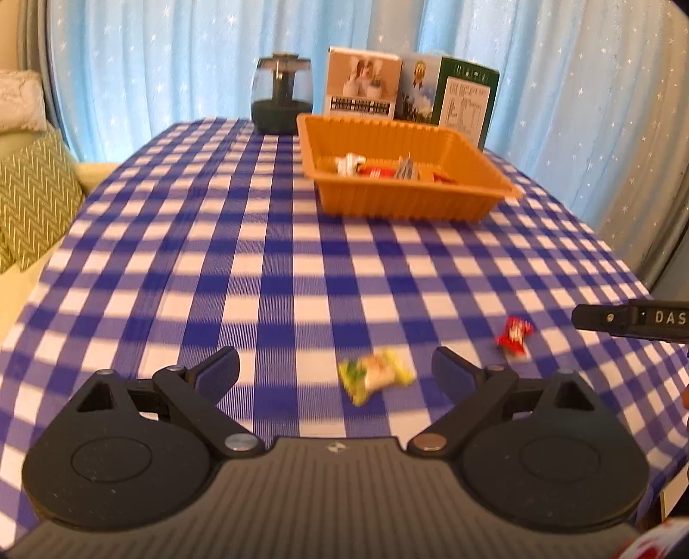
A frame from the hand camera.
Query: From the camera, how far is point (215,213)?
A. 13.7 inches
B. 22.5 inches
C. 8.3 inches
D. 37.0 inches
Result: A
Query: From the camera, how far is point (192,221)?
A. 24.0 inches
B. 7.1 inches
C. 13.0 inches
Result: C
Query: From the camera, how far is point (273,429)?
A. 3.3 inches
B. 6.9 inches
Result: B
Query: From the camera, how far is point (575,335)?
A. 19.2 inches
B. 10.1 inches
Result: B
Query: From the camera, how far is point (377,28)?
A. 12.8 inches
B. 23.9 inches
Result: B
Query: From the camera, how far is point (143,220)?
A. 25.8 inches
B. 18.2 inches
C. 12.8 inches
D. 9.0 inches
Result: C
